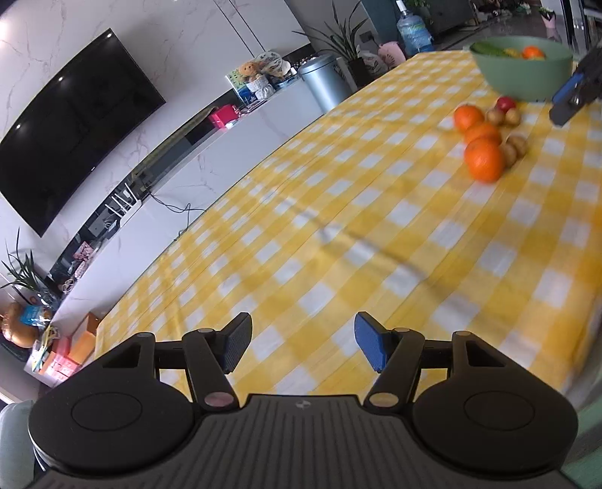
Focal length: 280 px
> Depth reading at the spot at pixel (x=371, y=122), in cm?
45 centimeters.
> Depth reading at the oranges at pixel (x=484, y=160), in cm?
22 centimeters.
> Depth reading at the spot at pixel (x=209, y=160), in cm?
158 centimeters.
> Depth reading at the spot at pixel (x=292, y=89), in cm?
165 centimeters.
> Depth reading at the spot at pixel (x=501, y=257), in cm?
19 centimeters.
